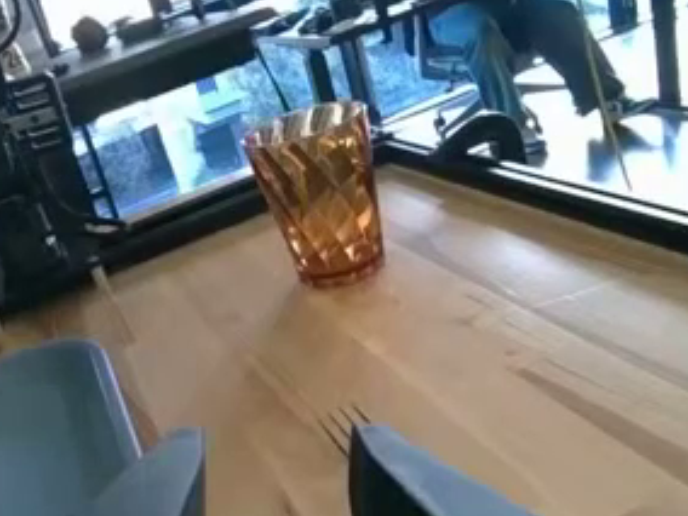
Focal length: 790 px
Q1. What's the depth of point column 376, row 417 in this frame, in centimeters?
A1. about 41.7 centimeters

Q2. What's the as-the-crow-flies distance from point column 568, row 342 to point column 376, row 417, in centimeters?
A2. about 11.1 centimeters

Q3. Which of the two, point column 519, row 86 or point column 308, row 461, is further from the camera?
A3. point column 519, row 86

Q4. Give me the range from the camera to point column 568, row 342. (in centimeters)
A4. about 44.3 centimeters

